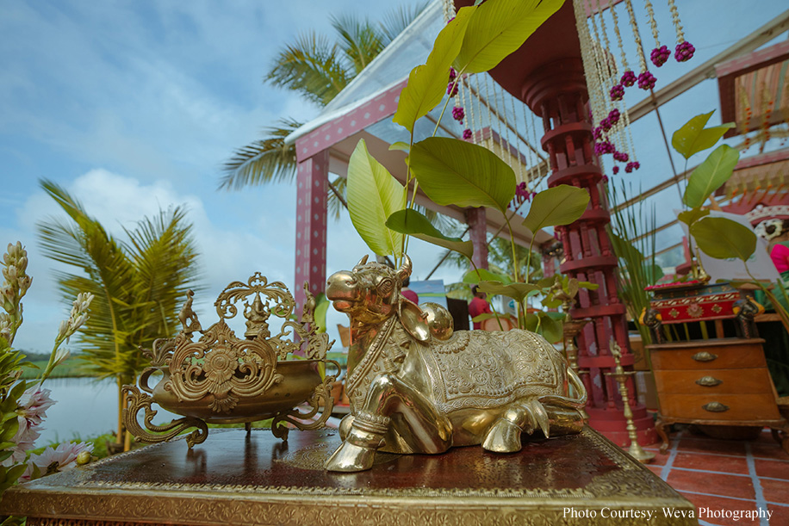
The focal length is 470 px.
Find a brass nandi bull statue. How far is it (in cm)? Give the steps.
Location: (439, 377)
Endpoints: (349, 351), (581, 421)
Size in the image = √((581 − 349)² + (421 − 351)²) = 242 px
Actual size ≈ 44.6 cm
Distance from the camera = focal length × actual size / size in the image = 470 × 44.6 / 242 = 86.6 cm
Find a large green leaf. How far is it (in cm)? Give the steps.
Location: (431, 74)
Endpoints: (402, 126), (469, 8)
Size in the image = √((469 − 402)² + (126 − 8)²) = 136 px
Actual size ≈ 29.1 cm
Distance from the camera = focal length × actual size / size in the image = 470 × 29.1 / 136 = 100.6 cm
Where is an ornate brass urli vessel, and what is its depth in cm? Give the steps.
Location: (237, 368)
Endpoints: (123, 411), (326, 337)
Size in the image = √((326 − 123)² + (411 − 337)²) = 216 px
Actual size ≈ 43.8 cm
Distance from the camera = focal length × actual size / size in the image = 470 × 43.8 / 216 = 95.3 cm
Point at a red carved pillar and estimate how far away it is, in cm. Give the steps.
Location: (585, 244)
Endpoints: (554, 64), (623, 443)
Size in the image = √((623 − 554)² + (443 − 64)²) = 385 px
Actual size ≈ 198.7 cm
Distance from the camera = focal length × actual size / size in the image = 470 × 198.7 / 385 = 242.6 cm
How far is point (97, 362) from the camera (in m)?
2.86
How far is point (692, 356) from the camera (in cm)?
214.3
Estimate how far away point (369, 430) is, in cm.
77.0
